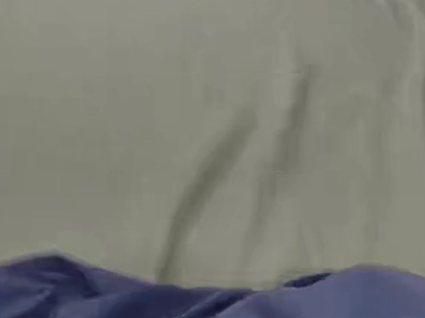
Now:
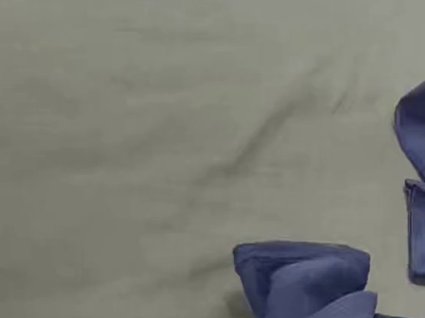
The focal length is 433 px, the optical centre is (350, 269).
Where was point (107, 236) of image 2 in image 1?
out of view
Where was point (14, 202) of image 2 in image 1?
out of view
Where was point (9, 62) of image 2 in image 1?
out of view
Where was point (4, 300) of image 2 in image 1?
out of view
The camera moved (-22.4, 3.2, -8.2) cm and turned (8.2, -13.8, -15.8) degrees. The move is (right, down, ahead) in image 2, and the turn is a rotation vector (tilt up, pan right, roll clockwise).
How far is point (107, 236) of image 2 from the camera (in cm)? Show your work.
Match in image 1: out of view, so can't triangulate
Estimated depth: about 19.4 cm
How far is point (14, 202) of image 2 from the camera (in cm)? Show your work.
Match in image 1: out of view, so can't triangulate
Estimated depth: about 18.6 cm
